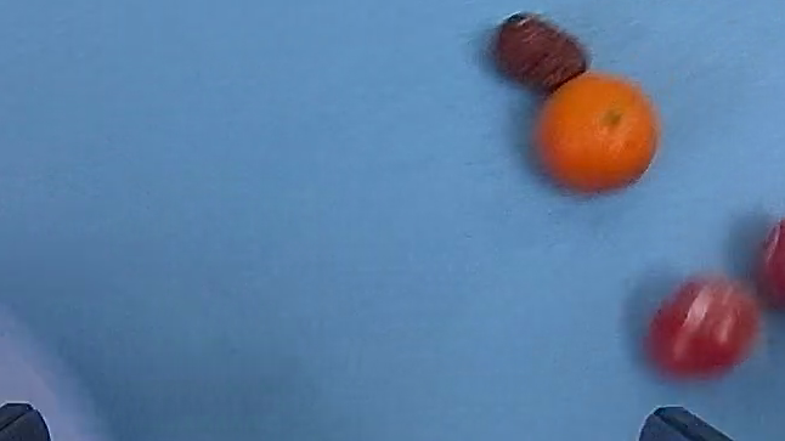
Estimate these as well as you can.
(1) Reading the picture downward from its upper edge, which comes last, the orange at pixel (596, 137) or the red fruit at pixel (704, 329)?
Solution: The red fruit
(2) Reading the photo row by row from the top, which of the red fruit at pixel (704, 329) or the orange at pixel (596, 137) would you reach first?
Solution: The orange
